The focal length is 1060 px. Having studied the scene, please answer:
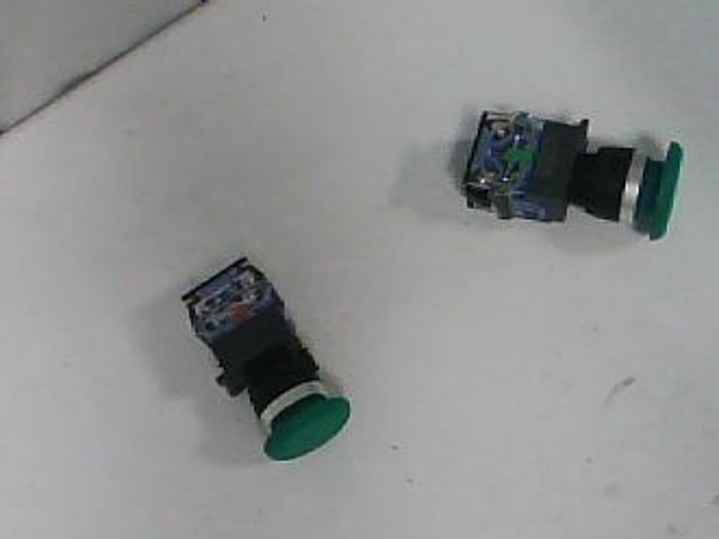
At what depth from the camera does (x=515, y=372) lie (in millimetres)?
431

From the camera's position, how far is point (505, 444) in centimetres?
42.2

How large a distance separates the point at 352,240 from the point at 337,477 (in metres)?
0.100

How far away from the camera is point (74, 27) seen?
45.0 centimetres

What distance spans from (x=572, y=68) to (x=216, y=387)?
0.201 meters

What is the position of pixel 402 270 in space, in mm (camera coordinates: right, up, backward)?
(18, 0, -448)

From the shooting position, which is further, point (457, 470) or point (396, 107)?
point (396, 107)

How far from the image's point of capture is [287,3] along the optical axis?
19.25 inches

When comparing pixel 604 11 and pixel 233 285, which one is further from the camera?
pixel 604 11

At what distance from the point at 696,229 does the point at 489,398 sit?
10.6cm

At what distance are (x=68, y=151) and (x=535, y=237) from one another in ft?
0.688

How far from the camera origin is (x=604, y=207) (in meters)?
0.423

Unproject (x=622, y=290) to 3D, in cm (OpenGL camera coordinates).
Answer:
(10.3, -0.8, -43.6)

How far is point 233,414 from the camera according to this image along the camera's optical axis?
43.3 centimetres

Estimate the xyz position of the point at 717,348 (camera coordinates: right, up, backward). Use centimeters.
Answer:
(13.6, -3.1, -42.6)

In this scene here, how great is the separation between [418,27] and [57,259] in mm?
189

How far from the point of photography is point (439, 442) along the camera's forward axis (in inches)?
16.65

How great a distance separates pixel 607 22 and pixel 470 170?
0.096m

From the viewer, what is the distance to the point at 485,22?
0.473 meters

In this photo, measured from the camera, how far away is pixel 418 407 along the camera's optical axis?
0.428 metres
